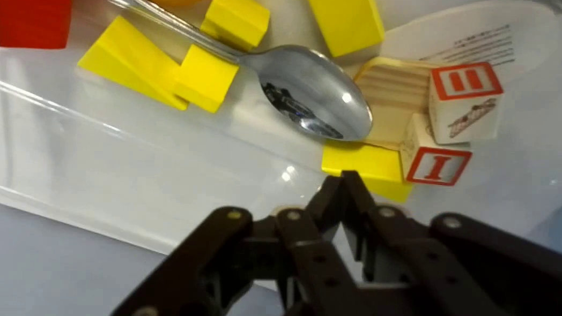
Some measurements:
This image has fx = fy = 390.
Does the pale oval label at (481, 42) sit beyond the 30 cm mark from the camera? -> No.
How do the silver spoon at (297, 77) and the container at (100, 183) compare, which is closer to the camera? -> The silver spoon.
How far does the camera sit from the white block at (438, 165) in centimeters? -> ~23.7 cm.
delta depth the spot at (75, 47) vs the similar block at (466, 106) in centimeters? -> ~3.8 cm.
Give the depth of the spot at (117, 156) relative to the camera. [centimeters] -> ~31.3 cm.
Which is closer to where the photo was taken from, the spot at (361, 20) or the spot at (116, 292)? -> The spot at (361, 20).
